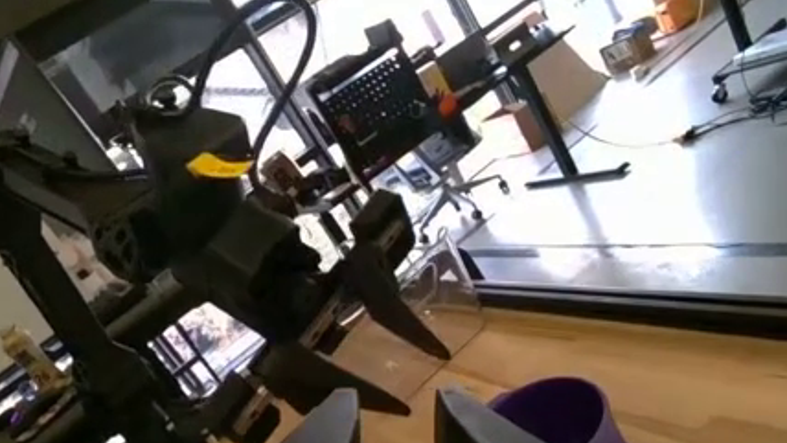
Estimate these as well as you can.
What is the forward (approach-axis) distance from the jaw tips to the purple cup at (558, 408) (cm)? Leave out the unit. 23.4
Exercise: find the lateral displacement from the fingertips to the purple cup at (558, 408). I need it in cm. right 12.2
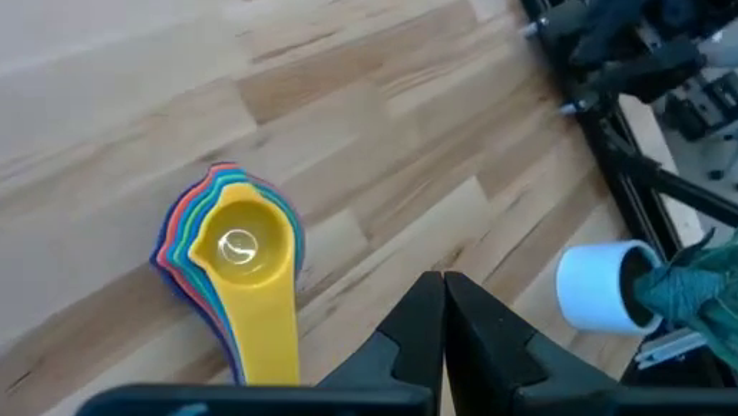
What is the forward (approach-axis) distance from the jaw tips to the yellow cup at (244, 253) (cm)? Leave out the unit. 15.0
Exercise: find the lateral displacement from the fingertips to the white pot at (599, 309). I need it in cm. right 19.5
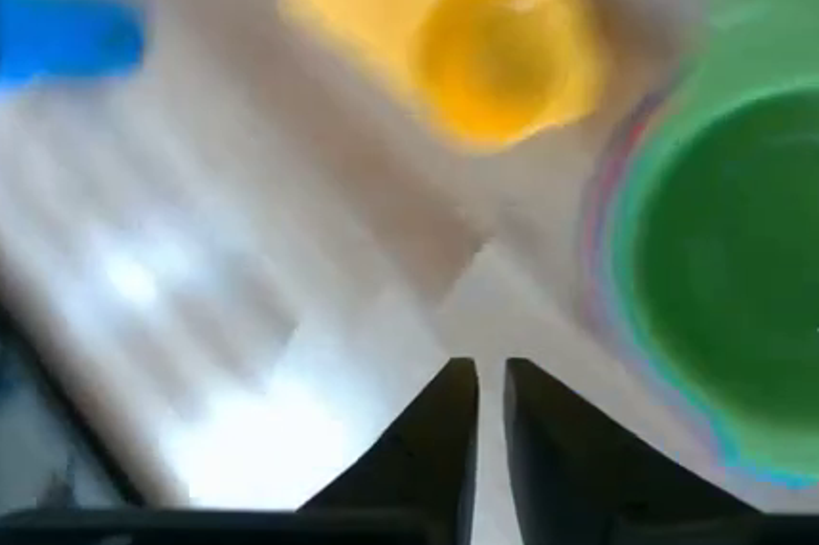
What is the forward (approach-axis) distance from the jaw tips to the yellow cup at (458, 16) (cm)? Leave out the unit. 10.3
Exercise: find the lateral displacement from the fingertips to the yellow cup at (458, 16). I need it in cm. left 0.5
